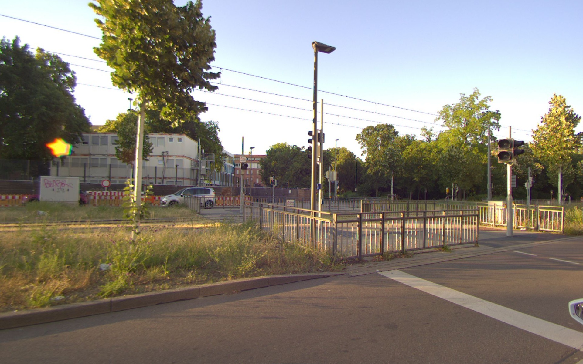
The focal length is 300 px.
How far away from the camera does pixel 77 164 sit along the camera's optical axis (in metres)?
39.0

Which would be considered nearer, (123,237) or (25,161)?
(123,237)

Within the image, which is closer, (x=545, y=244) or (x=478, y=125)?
(x=545, y=244)

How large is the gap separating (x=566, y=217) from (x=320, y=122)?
1146cm

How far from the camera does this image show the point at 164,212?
51.0ft

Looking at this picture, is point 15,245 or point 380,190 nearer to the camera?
point 15,245

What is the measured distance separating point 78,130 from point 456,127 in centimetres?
6037

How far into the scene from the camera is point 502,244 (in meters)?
7.95

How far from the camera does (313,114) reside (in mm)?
6759

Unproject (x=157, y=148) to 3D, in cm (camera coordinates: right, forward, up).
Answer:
(-1797, 3939, 451)

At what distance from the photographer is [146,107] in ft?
21.3

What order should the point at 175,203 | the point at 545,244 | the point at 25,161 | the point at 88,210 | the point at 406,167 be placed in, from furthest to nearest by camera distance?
the point at 406,167
the point at 25,161
the point at 175,203
the point at 88,210
the point at 545,244

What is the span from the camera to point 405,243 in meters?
7.78

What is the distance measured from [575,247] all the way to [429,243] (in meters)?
4.18

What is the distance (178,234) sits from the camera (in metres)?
7.68

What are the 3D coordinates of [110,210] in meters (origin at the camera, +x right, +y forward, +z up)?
(-9.19, 14.95, -1.25)

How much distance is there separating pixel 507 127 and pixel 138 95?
10.8 m

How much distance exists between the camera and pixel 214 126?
6451 centimetres

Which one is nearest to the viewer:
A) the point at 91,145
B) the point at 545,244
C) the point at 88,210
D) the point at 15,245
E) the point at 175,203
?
the point at 15,245

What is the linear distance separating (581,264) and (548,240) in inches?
116

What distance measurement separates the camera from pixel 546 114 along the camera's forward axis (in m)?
16.3

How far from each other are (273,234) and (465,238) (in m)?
5.56

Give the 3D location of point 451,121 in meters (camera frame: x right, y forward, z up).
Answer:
(30.54, 57.80, 11.63)
